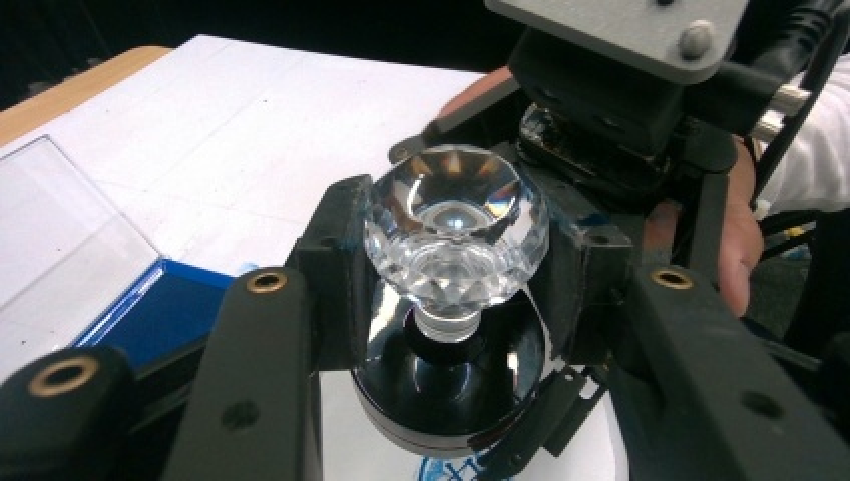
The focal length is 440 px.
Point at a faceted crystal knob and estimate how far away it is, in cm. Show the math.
Location: (456, 209)
Opposite edges: (393, 287), (516, 170)
Apparent span = sqrt((516 - 393)^2 + (287 - 170)^2) = 170 px
Actual span ≈ 3.2 cm
Depth = focal length * actual span / apparent span = 440 * 3.2 / 170 = 8.3 cm
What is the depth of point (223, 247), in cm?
28.8
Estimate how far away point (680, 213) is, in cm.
13.7
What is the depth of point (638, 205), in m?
0.131
